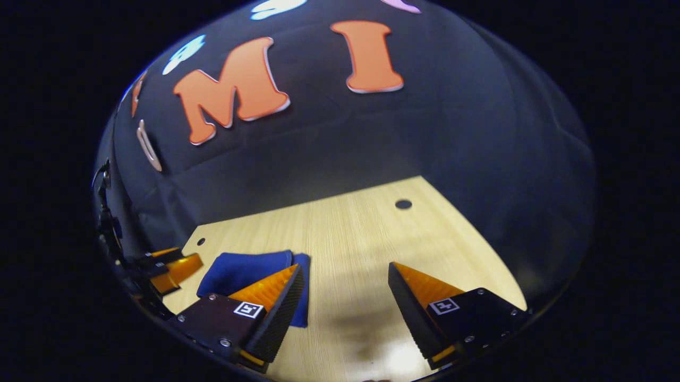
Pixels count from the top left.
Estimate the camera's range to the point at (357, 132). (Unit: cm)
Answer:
approximately 46 centimeters
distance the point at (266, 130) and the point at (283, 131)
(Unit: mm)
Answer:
approximately 50 millimeters
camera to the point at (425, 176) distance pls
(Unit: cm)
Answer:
approximately 59 centimeters
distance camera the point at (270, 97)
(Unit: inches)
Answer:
approximately 14 inches
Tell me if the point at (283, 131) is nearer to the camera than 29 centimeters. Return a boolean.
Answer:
false
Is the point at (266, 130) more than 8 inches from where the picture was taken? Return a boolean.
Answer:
true
